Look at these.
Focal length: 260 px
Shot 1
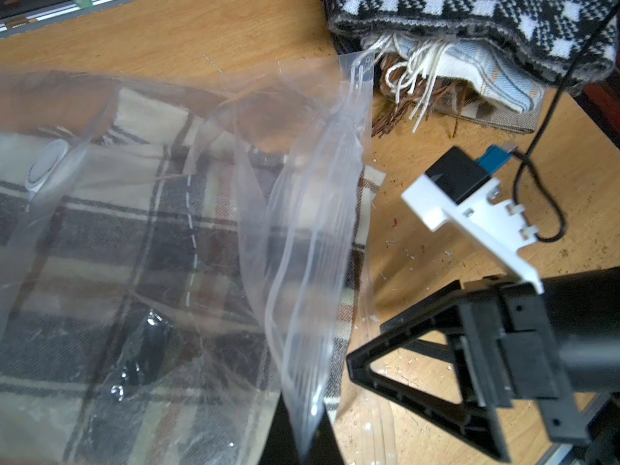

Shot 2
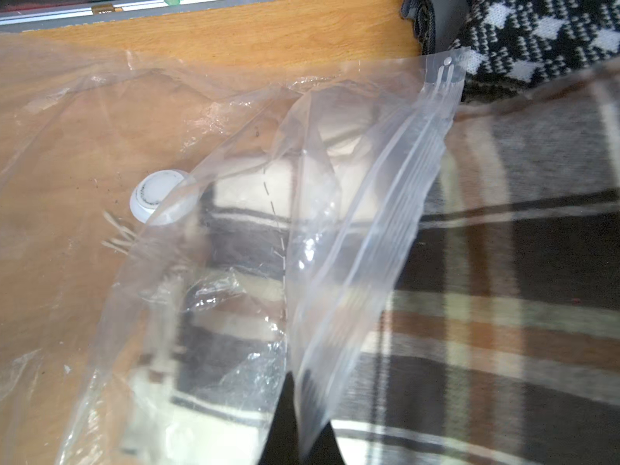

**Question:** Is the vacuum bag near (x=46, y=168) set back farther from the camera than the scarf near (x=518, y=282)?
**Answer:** Yes.

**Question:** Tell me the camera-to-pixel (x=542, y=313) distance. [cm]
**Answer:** Estimated at 12.4cm.

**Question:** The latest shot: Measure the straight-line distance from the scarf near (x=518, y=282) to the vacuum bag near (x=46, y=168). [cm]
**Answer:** Around 37.7cm, point to point.

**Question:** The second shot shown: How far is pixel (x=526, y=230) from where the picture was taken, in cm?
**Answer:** The depth is 13.5cm.

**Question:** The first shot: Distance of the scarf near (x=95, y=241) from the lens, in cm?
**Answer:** It's roughly 20.9cm from the lens.

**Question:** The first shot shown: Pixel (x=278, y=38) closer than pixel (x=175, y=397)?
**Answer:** No.

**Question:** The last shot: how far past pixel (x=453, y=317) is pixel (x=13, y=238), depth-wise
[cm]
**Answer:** Estimated 6.7cm.

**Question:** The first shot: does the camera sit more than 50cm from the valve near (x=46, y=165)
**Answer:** No.

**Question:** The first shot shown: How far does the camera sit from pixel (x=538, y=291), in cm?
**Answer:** Looks like 13.6cm.

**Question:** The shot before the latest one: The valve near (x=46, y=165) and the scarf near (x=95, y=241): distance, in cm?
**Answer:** About 8.9cm.

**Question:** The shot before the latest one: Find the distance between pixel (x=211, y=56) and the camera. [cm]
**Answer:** Maybe 33.2cm.

